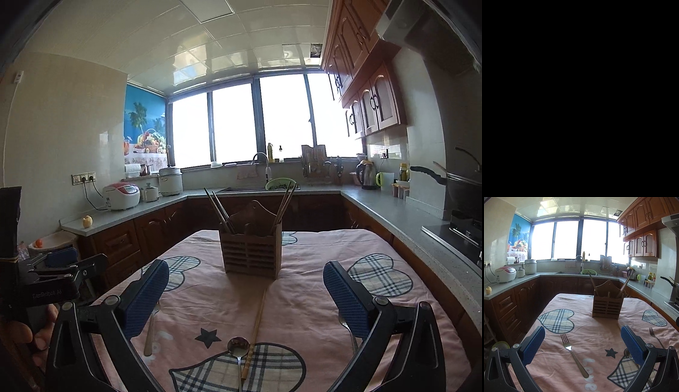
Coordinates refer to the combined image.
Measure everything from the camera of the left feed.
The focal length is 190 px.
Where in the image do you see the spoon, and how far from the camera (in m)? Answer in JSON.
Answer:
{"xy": [238, 350], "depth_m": 0.210}

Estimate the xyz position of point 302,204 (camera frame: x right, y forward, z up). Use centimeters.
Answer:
(44.5, 139.5, 1.5)

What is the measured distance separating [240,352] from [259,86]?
2365 millimetres

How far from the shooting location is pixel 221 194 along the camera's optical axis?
61.97 inches

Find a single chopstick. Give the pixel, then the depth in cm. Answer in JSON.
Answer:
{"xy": [256, 326], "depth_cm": 26.1}

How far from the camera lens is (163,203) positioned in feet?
4.449

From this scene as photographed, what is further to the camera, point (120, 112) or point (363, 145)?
point (363, 145)

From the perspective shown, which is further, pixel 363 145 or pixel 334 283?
pixel 363 145

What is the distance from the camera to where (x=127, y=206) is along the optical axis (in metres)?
1.164

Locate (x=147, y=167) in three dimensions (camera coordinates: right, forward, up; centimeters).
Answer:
(-108.9, 184.7, 44.1)

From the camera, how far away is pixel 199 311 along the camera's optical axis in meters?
0.305

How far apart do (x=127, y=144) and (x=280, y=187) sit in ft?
5.363

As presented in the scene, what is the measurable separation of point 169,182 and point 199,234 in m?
1.176

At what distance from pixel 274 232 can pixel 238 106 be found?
207.0 centimetres

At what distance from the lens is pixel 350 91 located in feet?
3.693

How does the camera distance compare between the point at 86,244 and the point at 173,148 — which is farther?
the point at 173,148

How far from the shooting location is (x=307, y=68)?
1.675 meters

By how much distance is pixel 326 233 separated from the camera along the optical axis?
0.635 metres

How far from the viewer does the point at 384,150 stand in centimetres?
126.0
